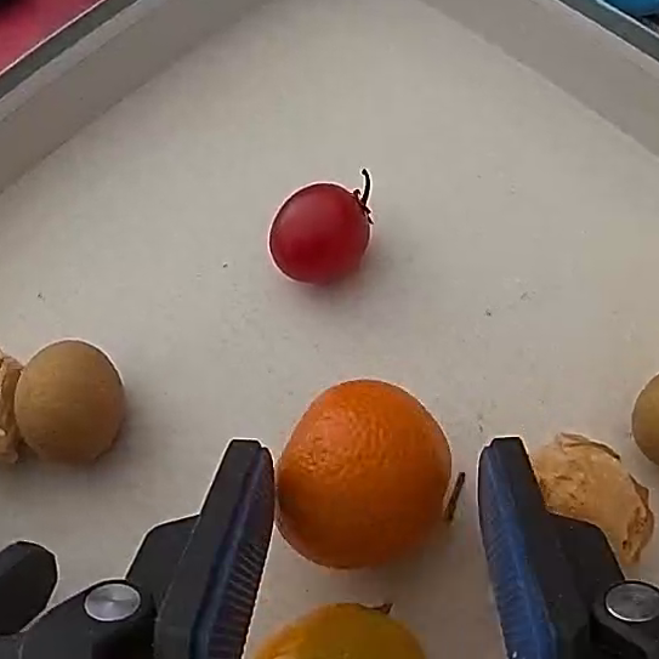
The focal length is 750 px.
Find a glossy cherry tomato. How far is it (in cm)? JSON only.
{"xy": [319, 232], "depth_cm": 16.0}
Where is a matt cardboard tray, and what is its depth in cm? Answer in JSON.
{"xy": [532, 187], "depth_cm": 18.2}
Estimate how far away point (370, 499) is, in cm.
11.7
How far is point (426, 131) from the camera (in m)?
0.20
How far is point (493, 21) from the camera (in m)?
0.20
